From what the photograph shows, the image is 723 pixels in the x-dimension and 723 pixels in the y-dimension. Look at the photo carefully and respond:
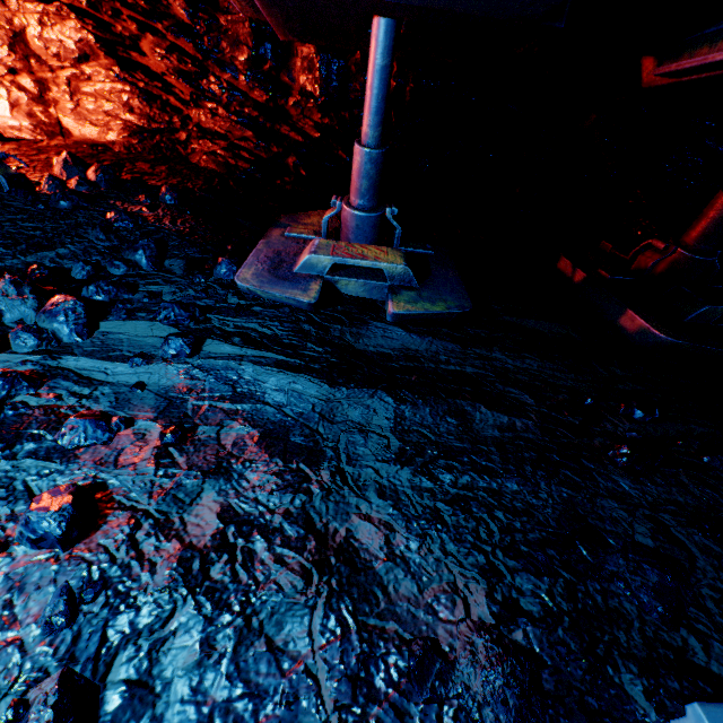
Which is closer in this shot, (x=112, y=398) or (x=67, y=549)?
(x=67, y=549)

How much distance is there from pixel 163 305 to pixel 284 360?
2.79ft

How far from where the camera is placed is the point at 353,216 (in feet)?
9.86

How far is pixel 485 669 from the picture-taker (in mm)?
1098

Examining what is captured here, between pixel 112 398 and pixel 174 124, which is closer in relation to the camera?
pixel 112 398

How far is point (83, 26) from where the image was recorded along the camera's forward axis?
402cm

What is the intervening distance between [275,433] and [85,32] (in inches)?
211

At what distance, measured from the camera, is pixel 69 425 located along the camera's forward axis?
1.54 metres

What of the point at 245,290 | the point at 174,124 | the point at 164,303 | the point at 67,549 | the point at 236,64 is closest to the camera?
the point at 67,549

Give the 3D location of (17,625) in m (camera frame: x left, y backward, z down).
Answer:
(1.00, -1.06, 0.77)

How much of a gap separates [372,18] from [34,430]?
3022 millimetres

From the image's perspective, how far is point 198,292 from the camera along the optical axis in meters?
2.49

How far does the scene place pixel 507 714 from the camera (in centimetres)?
103

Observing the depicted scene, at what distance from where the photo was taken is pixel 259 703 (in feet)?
3.29

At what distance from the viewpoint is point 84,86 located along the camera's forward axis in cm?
451

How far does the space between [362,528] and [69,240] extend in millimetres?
3007

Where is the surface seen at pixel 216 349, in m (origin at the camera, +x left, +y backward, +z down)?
(0.84, -2.08, -0.07)

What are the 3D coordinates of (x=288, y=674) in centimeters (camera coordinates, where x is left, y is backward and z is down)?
(21, -106, 92)

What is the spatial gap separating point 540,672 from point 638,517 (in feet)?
2.87

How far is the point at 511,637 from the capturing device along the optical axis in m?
1.18

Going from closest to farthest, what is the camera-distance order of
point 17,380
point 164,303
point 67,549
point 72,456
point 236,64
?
point 67,549, point 72,456, point 17,380, point 164,303, point 236,64

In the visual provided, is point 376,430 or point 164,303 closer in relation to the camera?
point 376,430

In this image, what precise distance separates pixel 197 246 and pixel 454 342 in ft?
7.22
